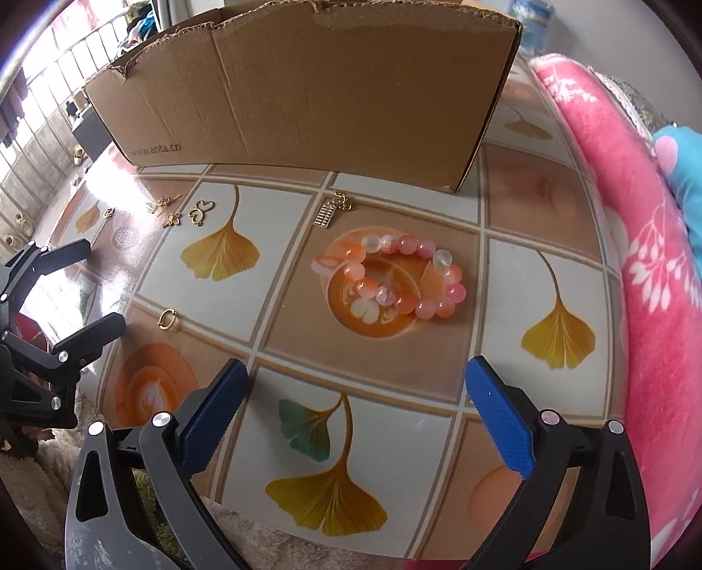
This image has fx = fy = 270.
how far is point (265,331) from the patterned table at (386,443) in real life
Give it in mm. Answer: 73
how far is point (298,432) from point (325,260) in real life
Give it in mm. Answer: 82
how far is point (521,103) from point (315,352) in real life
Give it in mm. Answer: 322
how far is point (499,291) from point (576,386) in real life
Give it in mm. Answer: 70
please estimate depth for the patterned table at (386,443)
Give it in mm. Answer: 99
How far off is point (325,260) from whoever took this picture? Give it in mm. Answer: 133
